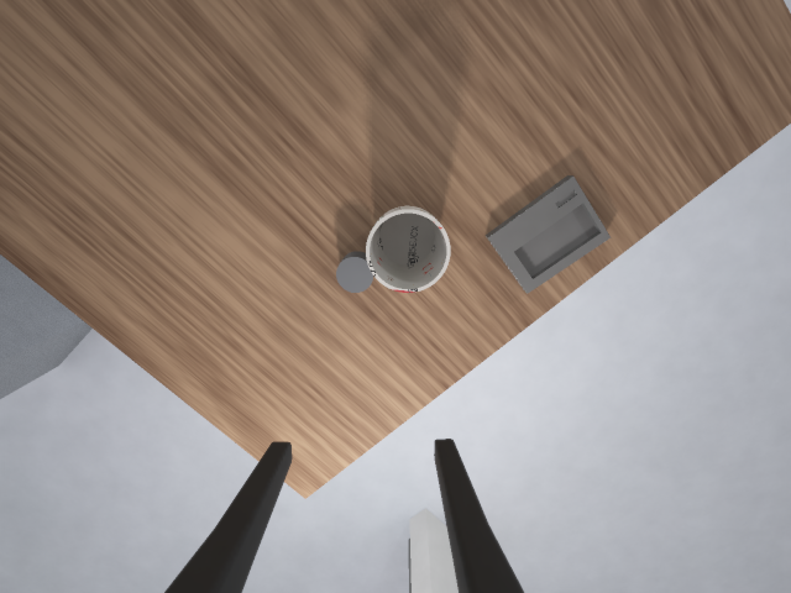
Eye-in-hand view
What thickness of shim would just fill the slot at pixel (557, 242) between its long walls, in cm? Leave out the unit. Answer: 4
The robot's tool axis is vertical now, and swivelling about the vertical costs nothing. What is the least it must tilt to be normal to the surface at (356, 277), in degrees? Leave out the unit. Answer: 0
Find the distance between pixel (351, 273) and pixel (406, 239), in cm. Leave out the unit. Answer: 8
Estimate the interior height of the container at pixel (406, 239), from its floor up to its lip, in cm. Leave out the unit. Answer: 8
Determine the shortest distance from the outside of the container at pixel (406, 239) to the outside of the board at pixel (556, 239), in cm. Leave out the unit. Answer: 5
